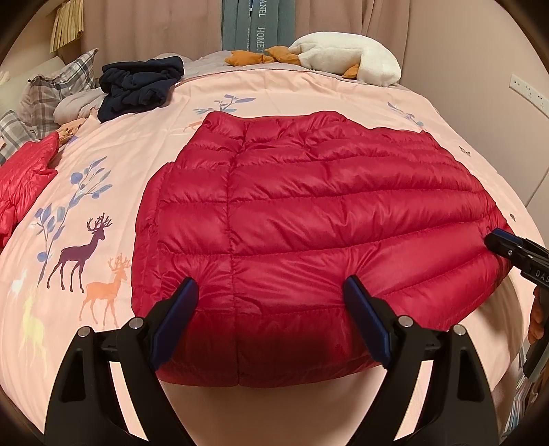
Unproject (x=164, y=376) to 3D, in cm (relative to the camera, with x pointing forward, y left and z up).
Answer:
(8.6, 6.2, -8.9)

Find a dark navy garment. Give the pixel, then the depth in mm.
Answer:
(140, 85), 438 mm

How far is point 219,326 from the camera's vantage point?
0.320 ft

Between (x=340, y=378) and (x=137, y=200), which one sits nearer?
(x=340, y=378)

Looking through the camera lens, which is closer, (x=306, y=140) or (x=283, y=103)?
(x=306, y=140)

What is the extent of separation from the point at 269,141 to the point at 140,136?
0.352 m

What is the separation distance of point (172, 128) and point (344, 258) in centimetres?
42.5

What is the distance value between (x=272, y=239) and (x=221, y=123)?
0.157 meters

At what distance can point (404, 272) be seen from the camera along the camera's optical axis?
4.30 inches

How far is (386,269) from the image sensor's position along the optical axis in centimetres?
11.1

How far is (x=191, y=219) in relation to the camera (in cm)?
12.6

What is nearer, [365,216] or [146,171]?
[365,216]

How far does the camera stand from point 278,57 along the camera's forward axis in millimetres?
727

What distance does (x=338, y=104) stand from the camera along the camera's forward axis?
52.0cm

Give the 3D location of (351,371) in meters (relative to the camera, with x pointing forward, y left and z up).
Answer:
(0.097, -0.048, -0.089)

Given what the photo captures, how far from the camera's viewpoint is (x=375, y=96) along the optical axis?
611 mm

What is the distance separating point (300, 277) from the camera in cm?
11.1

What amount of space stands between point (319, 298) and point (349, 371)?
0.052 m

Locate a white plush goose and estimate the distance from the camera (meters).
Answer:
(347, 57), 0.604 meters

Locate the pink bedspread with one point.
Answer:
(102,191)
